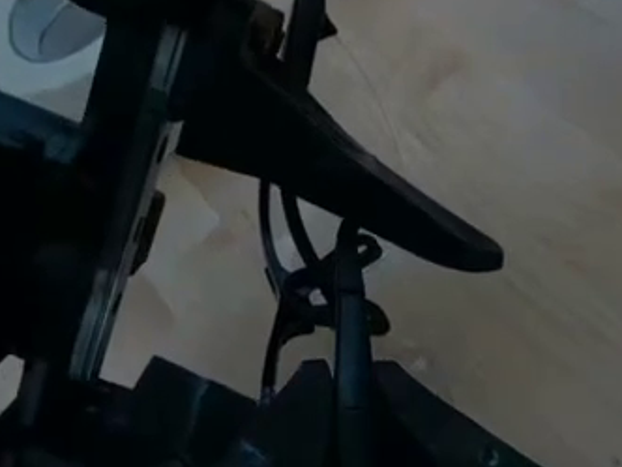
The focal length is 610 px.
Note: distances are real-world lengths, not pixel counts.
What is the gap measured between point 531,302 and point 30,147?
0.17 m

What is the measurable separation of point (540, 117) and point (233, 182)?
13.5 centimetres

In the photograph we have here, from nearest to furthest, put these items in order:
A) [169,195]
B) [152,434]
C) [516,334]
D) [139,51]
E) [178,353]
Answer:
[139,51]
[152,434]
[516,334]
[178,353]
[169,195]

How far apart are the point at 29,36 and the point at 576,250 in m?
0.27

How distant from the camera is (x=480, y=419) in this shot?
206 mm

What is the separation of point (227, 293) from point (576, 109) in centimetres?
15.9

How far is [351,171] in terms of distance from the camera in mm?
123

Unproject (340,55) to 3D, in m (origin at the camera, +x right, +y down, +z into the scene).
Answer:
(0.013, -0.084, 0.295)

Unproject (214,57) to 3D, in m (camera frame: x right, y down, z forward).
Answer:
(-0.018, -0.032, 0.113)

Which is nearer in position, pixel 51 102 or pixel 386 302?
pixel 386 302

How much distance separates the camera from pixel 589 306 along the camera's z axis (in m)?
0.21

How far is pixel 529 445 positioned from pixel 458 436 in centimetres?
14.3

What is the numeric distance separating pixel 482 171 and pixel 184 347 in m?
0.14

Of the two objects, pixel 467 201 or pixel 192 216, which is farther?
pixel 192 216

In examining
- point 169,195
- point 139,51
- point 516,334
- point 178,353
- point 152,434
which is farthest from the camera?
point 169,195

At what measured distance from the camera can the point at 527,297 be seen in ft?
0.71

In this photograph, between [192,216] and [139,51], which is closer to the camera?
[139,51]

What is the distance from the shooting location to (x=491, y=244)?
135 millimetres

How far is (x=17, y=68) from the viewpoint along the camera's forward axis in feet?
0.93

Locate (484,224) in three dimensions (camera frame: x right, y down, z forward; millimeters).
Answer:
(66, -3, 235)

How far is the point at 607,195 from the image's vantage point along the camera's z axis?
223 mm

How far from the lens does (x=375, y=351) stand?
0.752 feet

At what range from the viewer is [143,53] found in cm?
11.4
